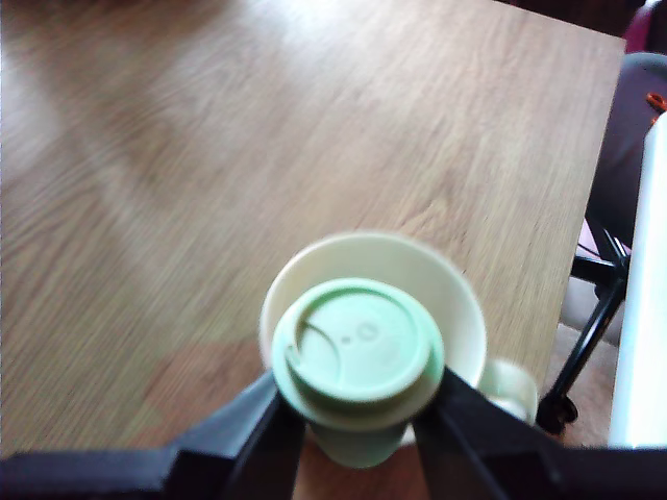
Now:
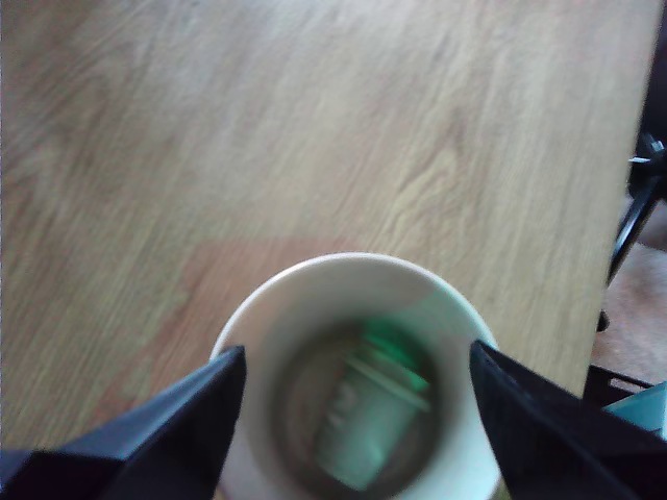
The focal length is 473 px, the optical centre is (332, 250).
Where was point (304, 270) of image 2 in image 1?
[337, 241]
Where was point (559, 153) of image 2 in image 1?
[527, 210]
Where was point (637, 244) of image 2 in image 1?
[602, 341]
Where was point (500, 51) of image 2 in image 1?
[484, 134]
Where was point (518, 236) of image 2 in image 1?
[493, 268]
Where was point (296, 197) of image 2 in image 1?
[317, 222]
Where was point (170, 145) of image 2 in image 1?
[218, 174]
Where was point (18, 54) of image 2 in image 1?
[99, 95]
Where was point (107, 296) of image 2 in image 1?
[156, 282]
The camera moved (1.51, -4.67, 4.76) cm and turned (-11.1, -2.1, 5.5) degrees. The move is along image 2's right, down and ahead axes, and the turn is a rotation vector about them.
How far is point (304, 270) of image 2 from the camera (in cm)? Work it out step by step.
In image 1: (337, 241)
Lens distortion: small
Without the rotation = (337, 241) rotated by (11.1, 2.1, -5.5) degrees = (349, 147)
Parallax in y = 147 − 270 = -123 px
Pixels from centre = 147 − 250 = -103 px
Depth = (focal length × move down − pixels from centre × move ahead) / parallax = (473 × (-4.67) − (-103) × 4.76) / (-123) = (-2208.91 − (-490.28)) / (-123) = -1718.63 / (-123) = 14.0 cm
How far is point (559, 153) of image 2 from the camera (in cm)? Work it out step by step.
In image 1: (527, 210)
Lens distortion: small
Without the rotation = (527, 210) rotated by (11.1, 2.1, -5.5) degrees = (546, 93)
Parallax in y = 93 − 153 = -60 px
Pixels from centre = 93 − 250 = -157 px
Depth = (focal length × move down − pixels from centre × move ahead) / parallax = (473 × (-4.67) − (-157) × 4.76) / (-60) = (-2208.91 − (-747.32)) / (-60) = -1461.59 / (-60) = 24.4 cm
